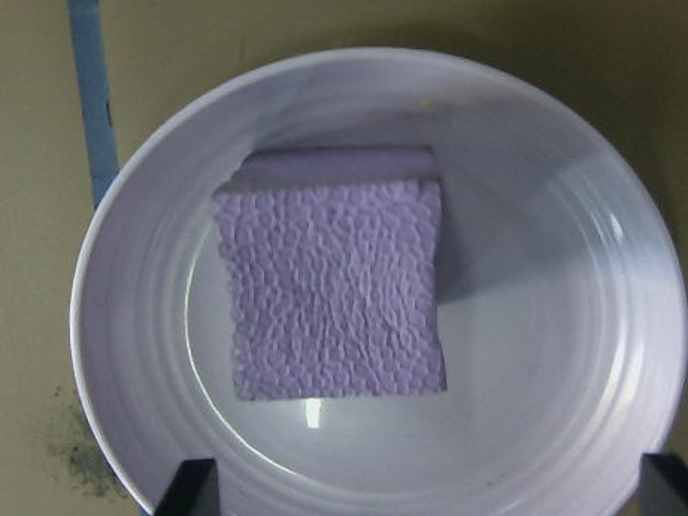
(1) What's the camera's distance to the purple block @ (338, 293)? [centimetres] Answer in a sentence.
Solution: The purple block @ (338, 293) lies at roughly 18.1 cm from the camera.
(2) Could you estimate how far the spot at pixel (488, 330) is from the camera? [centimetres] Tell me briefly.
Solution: The spot at pixel (488, 330) sits 24.4 cm from the camera.
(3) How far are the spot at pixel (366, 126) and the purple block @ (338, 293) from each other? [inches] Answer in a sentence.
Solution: Measured point to point, the spot at pixel (366, 126) and the purple block @ (338, 293) are 2.5 in apart.
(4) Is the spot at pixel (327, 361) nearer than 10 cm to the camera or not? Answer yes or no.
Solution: No.
